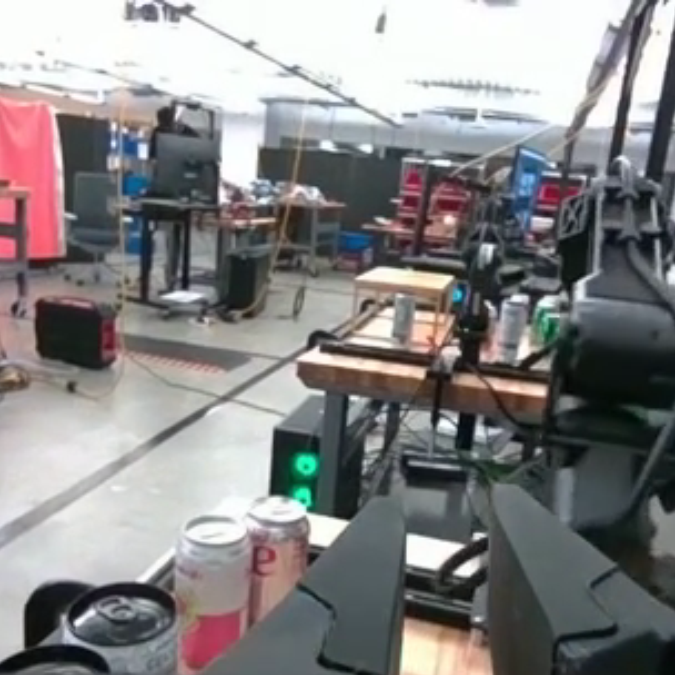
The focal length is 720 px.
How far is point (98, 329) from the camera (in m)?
4.316
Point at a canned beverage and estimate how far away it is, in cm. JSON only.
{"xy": [121, 620], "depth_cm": 35.9}
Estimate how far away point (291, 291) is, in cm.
612.9
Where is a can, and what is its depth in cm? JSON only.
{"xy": [280, 529], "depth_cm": 65.4}
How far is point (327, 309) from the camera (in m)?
5.862
